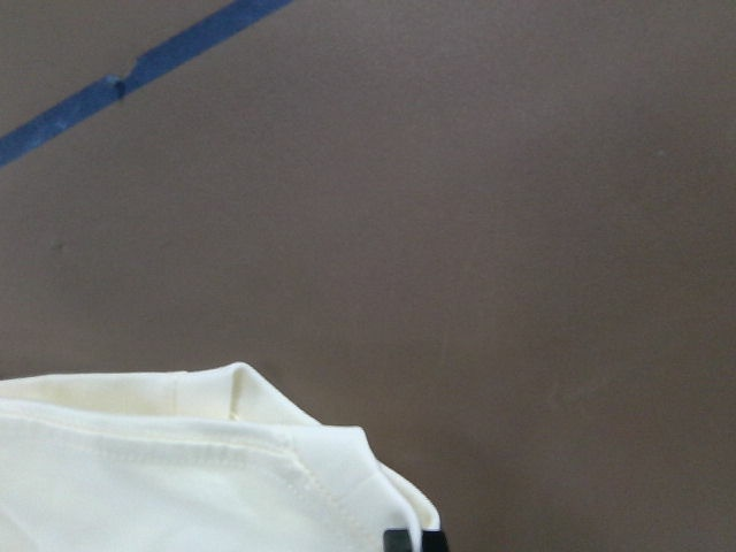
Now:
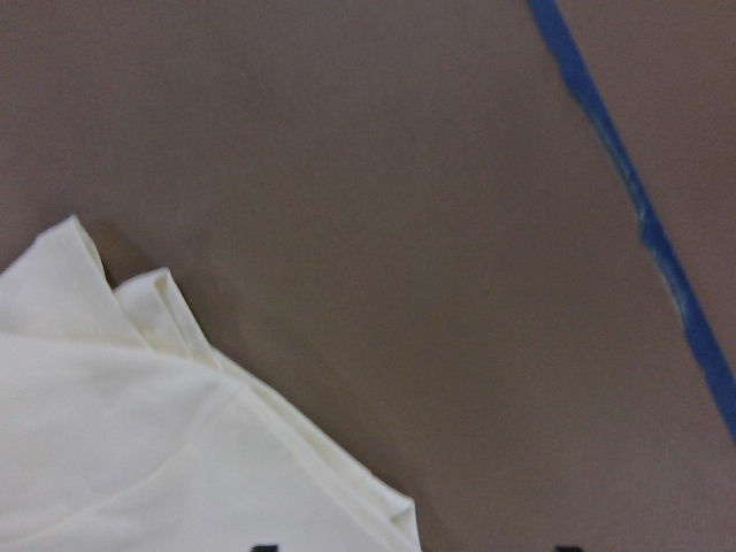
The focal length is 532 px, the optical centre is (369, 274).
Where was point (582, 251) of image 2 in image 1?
out of view
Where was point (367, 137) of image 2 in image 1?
out of view
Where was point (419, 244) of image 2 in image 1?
out of view
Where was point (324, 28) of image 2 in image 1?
out of view
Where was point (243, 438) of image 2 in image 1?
out of view
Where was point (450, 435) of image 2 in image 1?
out of view
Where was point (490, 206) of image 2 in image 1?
out of view
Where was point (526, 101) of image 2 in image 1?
out of view
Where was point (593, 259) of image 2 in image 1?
out of view
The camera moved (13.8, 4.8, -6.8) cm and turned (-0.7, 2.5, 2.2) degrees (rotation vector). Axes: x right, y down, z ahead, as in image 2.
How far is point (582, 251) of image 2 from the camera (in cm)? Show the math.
Same point in image 1: out of view, so can't triangulate
Depth by eye ≈ 21.8 cm
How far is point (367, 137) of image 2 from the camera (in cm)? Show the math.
Same point in image 1: out of view, so can't triangulate
Depth by eye ≈ 22.5 cm
